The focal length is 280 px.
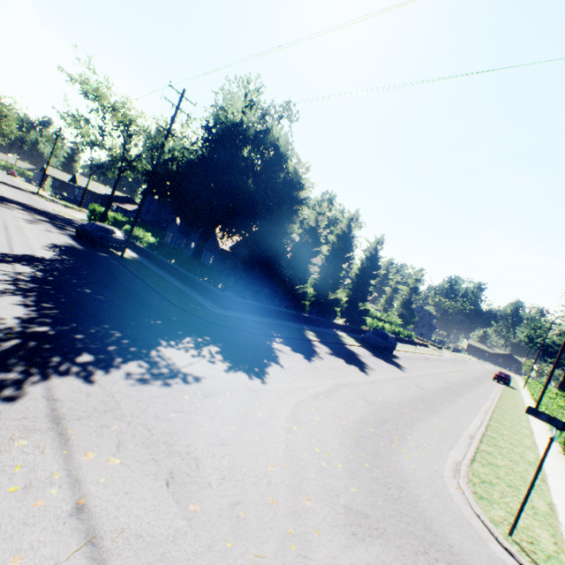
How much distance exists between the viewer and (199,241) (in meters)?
23.9

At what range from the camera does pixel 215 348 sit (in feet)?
31.3

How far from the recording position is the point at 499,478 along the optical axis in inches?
315

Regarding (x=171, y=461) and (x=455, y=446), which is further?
(x=455, y=446)

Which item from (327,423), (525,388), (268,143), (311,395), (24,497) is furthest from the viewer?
(525,388)

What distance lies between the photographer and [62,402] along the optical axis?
4527 millimetres

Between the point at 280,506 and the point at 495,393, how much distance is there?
32.0 m

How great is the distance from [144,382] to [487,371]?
6915cm

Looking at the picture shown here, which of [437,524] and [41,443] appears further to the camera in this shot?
[437,524]

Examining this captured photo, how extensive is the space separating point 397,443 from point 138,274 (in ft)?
48.2

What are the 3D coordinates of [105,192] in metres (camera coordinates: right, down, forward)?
(-42.92, -21.94, 68.50)

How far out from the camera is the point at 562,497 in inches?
332

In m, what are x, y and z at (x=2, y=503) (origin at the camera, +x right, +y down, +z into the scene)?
(-2.84, 2.24, 2.87)

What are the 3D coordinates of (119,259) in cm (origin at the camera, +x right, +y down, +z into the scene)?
(-1064, -153, 1845)

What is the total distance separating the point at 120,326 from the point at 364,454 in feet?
24.2

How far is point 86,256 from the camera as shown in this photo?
15.8 metres

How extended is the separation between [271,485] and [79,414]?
127 inches

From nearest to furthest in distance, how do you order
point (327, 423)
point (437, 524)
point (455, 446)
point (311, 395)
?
point (437, 524) < point (327, 423) < point (311, 395) < point (455, 446)

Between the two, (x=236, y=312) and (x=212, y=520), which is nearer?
(x=212, y=520)

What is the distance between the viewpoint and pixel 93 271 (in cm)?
1322

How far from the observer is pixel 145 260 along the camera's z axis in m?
22.1

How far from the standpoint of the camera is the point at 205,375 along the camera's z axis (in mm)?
7320

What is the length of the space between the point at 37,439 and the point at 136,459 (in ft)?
4.17
